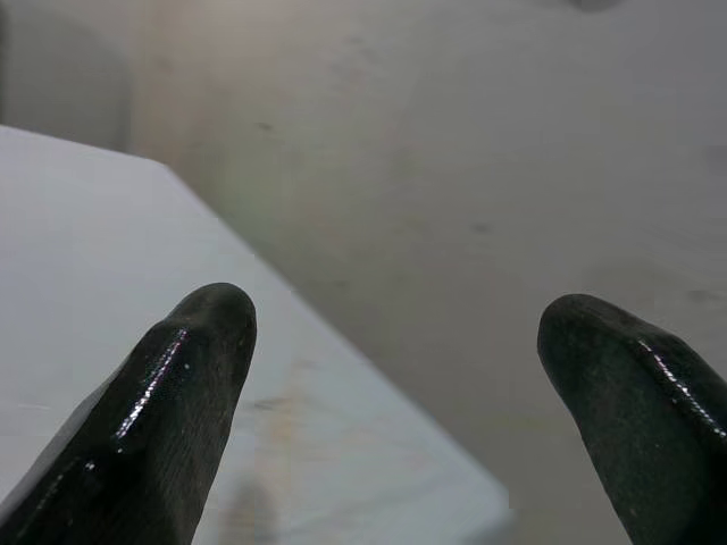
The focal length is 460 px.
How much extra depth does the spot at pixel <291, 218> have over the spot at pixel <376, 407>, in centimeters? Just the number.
49.7
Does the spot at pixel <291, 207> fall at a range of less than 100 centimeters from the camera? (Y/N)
Y
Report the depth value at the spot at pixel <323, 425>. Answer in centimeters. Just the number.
28.6
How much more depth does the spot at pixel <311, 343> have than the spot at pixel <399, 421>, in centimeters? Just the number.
6.4
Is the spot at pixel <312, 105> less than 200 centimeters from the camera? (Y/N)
Y
